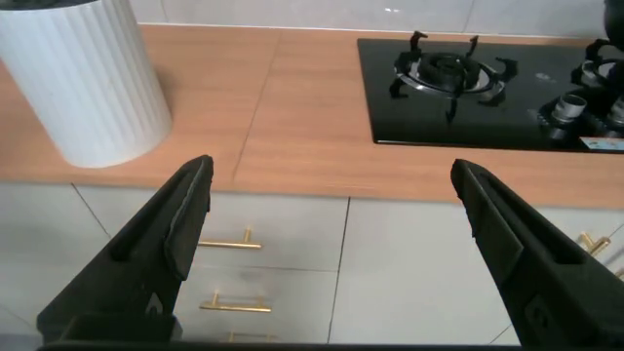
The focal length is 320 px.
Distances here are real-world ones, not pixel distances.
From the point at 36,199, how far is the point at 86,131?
18.8cm

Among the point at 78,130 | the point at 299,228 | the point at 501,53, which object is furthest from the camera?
the point at 501,53

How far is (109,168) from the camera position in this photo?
1.458 ft

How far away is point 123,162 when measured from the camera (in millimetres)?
448

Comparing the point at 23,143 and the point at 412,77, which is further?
the point at 412,77

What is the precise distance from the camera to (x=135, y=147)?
0.45 m

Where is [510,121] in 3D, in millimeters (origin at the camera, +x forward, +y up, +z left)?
(573, 100, -360)

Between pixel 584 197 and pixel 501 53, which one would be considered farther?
pixel 501 53

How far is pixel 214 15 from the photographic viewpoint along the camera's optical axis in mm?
874

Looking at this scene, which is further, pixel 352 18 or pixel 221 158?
pixel 352 18

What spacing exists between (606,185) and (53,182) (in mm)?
810

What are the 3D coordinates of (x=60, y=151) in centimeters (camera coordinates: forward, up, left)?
(44.0, 3.5, 34.9)

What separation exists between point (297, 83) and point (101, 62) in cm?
36.4

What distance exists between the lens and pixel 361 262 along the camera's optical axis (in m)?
0.64

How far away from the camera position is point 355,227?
1.796 feet

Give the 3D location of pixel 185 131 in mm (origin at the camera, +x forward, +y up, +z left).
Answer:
(516, 74, 204)

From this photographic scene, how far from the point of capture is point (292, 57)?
74.4 cm

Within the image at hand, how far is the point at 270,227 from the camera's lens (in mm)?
544

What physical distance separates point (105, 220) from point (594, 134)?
2.794 feet

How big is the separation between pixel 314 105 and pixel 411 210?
0.25 metres

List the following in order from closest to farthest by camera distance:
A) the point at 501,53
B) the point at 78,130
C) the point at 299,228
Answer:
the point at 78,130, the point at 299,228, the point at 501,53

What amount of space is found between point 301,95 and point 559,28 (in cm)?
81.6

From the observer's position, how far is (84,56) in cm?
34.6
